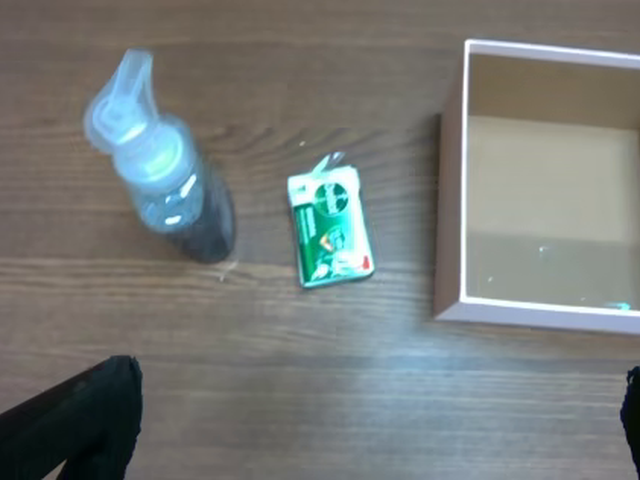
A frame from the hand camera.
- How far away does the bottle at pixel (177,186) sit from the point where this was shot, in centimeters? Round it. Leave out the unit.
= 29
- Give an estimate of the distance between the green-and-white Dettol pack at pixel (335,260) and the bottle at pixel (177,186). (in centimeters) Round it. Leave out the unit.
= 13
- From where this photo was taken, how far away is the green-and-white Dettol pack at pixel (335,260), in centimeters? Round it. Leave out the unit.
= 37
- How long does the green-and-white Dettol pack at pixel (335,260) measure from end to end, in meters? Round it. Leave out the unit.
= 0.09
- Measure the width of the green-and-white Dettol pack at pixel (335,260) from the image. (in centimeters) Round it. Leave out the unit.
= 5
